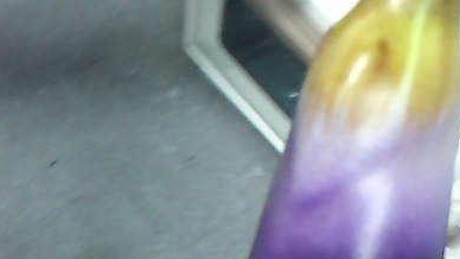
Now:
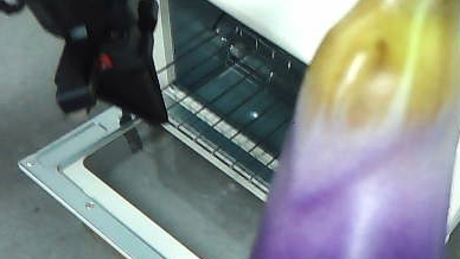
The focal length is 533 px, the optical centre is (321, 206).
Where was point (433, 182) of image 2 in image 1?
moved
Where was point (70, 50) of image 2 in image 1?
moved
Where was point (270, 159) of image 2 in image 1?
hidden
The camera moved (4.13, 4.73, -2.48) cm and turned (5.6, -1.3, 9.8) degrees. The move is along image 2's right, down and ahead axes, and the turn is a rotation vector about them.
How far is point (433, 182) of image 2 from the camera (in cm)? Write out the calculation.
Match in image 1: it moved, so can't triangulate
Estimated depth ≈ 9.1 cm
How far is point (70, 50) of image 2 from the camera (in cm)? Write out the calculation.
Match in image 1: it moved, so can't triangulate
Estimated depth ≈ 37.1 cm
